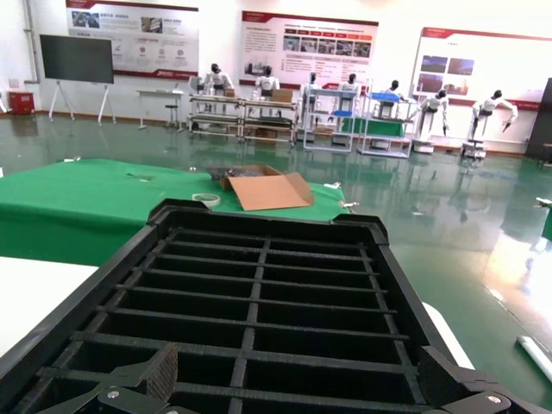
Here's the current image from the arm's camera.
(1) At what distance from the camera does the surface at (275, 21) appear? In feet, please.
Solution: 20.0 feet
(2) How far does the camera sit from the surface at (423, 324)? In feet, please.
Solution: 1.0 feet
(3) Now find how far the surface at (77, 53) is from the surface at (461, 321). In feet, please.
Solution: 23.3 feet
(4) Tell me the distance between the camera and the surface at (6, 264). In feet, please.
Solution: 1.9 feet
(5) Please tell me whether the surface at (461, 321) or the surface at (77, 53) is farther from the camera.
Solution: the surface at (77, 53)
